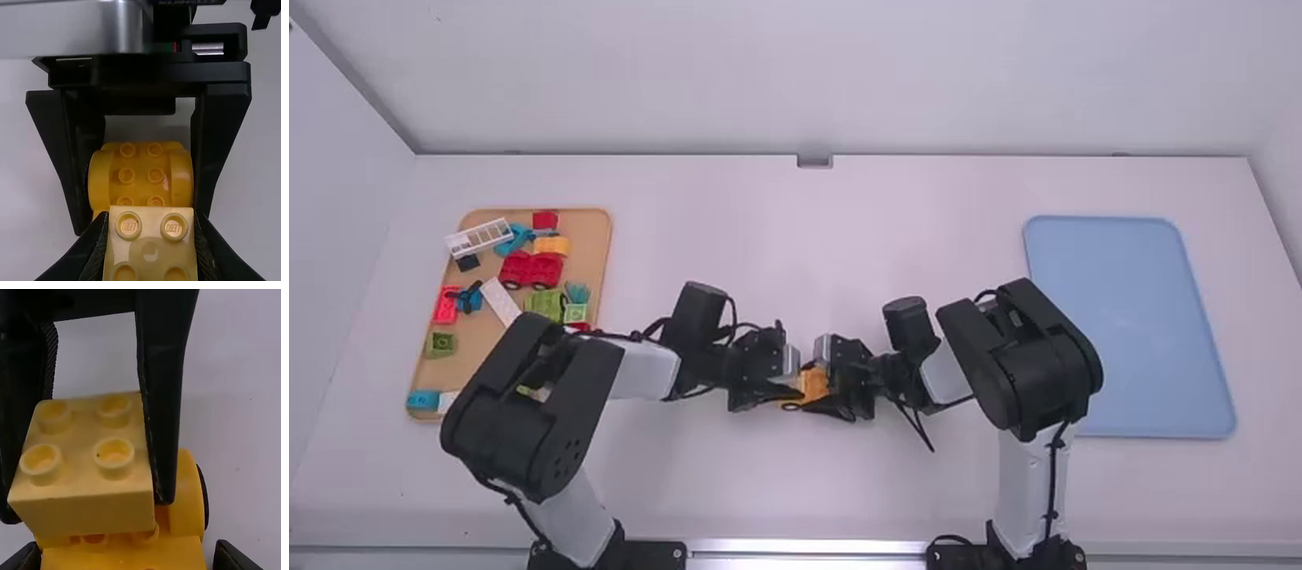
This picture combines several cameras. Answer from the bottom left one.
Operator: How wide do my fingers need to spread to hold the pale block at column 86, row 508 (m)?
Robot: 0.032m
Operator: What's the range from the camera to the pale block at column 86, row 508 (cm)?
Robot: 6.4cm
